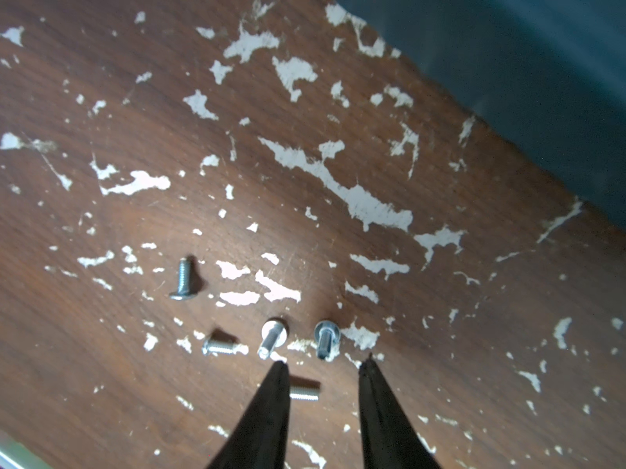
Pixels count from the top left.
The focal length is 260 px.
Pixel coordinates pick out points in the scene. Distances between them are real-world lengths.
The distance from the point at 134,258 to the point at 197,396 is 0.071 m.
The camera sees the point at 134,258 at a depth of 0.127 m.
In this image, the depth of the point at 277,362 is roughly 0.094 m.
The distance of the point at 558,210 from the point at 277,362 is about 0.115 m.
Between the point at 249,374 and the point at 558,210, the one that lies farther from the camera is the point at 249,374.
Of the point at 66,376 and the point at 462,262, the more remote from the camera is the point at 66,376.
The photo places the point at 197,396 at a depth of 0.136 m.
